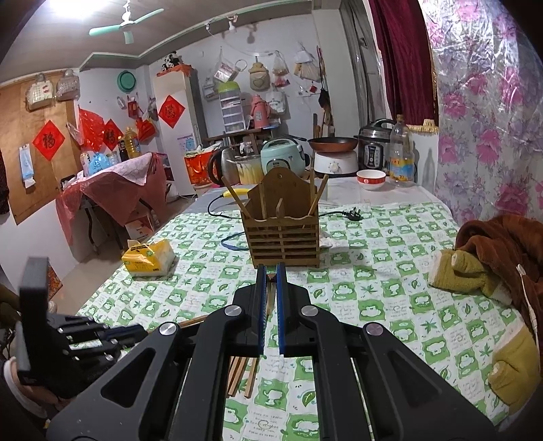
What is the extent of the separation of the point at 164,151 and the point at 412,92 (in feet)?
10.086

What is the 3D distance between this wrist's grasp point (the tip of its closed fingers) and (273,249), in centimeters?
29.1

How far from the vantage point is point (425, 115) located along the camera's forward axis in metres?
0.548

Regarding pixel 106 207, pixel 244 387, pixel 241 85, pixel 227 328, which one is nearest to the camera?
pixel 227 328

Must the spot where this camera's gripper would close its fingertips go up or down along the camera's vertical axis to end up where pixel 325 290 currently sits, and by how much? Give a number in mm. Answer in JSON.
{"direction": "down", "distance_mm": 95}

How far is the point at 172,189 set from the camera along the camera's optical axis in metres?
2.655

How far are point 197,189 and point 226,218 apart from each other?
1.559 metres

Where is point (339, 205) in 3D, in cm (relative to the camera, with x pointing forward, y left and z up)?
(66.2, -22.3, 3.8)

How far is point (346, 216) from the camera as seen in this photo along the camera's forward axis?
572 mm

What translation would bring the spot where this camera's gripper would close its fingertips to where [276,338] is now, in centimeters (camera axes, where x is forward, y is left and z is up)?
(15.1, -0.6, -14.8)

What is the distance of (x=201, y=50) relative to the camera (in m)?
2.016

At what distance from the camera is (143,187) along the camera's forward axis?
64.44 inches

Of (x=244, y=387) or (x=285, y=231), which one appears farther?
(x=285, y=231)

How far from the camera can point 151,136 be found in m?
2.567

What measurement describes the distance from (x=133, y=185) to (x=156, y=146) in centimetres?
153.5

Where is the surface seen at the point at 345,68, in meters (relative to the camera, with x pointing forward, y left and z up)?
(1.739, -0.798, 1.618)

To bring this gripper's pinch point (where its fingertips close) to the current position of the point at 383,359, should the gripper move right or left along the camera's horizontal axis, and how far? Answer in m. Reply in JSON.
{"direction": "right", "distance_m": 0.034}

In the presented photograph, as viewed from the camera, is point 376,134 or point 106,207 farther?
point 106,207

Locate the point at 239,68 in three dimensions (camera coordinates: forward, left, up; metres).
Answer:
(2.084, 0.399, 1.845)

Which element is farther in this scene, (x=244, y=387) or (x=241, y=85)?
(x=241, y=85)

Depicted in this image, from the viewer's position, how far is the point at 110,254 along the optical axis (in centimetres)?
159.0

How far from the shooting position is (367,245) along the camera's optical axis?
43.8cm

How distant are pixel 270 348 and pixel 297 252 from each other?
0.197 metres

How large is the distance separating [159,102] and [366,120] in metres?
2.509

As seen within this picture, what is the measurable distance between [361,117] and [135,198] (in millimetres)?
2410

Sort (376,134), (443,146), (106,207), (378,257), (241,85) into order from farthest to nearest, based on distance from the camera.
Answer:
(241,85) → (106,207) → (376,134) → (443,146) → (378,257)

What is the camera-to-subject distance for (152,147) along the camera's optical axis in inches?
104.70
